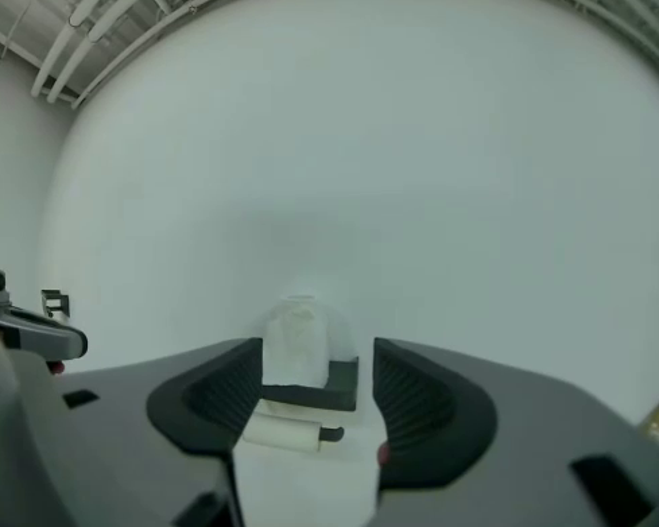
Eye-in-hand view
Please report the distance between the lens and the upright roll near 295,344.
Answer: 26.1 centimeters from the camera.
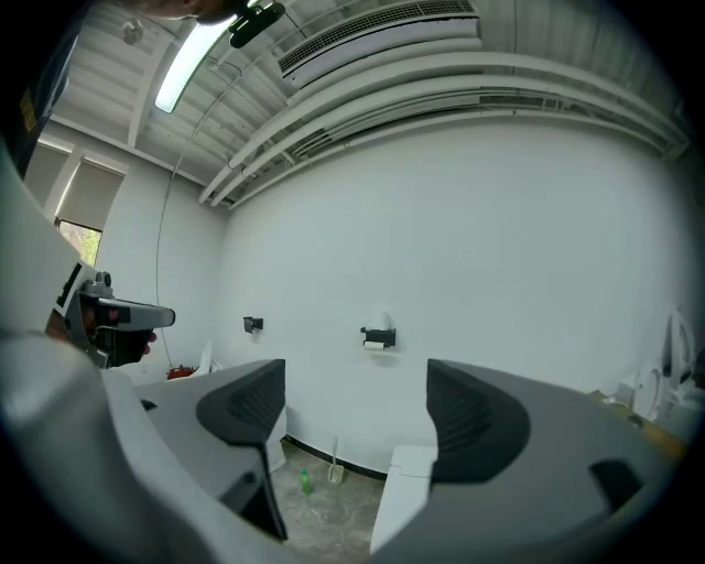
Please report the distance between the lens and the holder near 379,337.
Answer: 80.8 centimeters from the camera.
